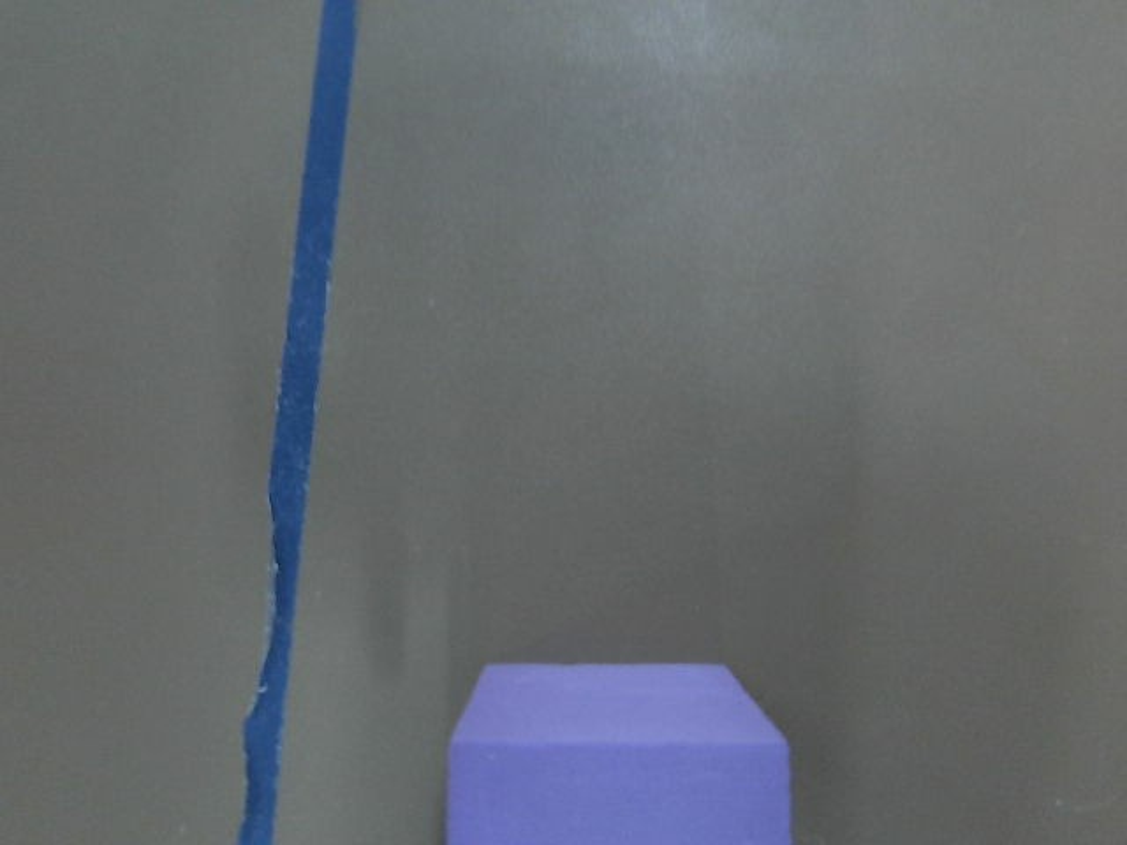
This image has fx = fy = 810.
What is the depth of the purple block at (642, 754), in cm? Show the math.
True size ~ 5.8 cm
Edges: (448, 754), (789, 754)
Apparent size = 789 - 448 = 341 px
Depth = focal length * true size / apparent size = 810 * 5.8 / 341 = 13.8 cm
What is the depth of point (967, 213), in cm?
21.5
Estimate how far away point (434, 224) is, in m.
0.214
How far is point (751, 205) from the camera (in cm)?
21.5
